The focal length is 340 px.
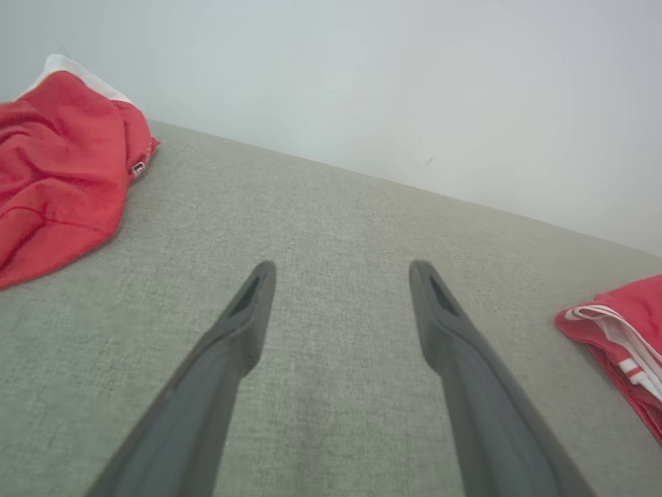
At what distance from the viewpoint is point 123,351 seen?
153 mm

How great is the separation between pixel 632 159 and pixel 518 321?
0.593 m

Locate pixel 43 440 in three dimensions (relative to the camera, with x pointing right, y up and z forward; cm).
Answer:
(-11.1, -7.4, 12.1)

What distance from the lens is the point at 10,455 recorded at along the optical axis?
115mm

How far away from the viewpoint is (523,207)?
643mm

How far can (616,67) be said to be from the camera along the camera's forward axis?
1.672 ft

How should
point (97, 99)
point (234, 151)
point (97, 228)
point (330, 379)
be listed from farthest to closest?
point (234, 151) → point (97, 99) → point (97, 228) → point (330, 379)

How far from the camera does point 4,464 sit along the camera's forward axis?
0.113 metres

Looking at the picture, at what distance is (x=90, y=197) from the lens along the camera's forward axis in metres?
0.199

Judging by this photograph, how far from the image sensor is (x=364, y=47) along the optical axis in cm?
49.3

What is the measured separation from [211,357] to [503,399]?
0.197 ft

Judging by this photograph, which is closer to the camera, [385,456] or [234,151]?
[385,456]

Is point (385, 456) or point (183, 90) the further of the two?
point (183, 90)

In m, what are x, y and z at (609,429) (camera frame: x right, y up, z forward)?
(0.173, -0.112, 0.191)

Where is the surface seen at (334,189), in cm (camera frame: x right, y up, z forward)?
(0.3, 6.0, 34.3)

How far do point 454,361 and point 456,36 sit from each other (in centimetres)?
55.4

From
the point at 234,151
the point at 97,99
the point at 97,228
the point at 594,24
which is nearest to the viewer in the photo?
the point at 97,228

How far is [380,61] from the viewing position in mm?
502

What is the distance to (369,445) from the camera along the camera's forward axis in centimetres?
14.9

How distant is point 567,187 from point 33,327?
773mm

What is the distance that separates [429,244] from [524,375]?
12.9cm

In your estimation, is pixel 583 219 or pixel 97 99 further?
pixel 583 219

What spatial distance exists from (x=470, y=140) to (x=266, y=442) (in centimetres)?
57.3
